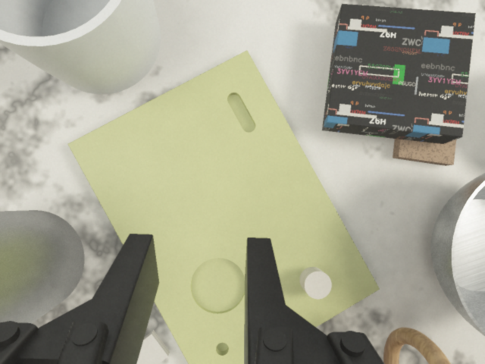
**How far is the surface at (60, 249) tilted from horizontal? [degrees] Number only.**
89

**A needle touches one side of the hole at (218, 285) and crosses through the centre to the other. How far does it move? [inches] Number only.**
1.6

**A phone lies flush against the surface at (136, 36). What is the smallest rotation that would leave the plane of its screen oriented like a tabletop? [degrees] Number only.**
88

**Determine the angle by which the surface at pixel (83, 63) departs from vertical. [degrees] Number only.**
1

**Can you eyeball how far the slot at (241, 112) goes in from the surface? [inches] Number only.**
0.2

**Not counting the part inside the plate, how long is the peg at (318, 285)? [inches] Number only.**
0.6

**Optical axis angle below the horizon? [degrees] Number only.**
86

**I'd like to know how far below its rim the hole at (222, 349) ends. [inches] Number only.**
0.3

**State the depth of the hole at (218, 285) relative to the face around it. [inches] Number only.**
0.2

